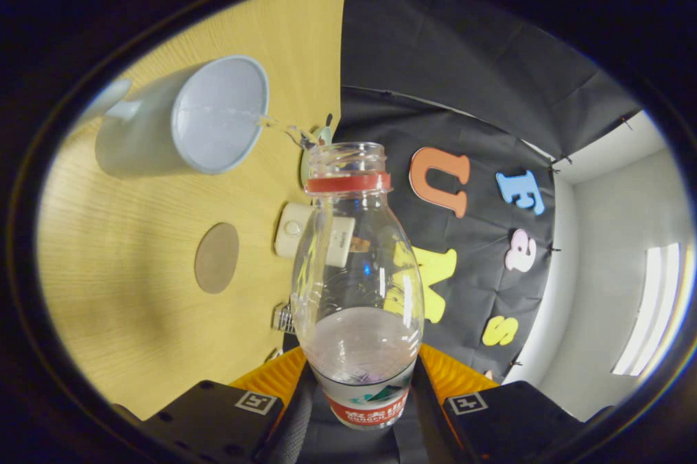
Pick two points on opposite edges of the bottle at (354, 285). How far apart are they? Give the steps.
True size ≈ 5.4 cm
Edge pixels: (293, 288), (420, 283)
Apparent size = √((420 - 293)² + (288 - 283)²) = 127 px
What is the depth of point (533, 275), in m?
1.054
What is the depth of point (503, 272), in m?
0.996
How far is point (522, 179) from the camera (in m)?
1.008
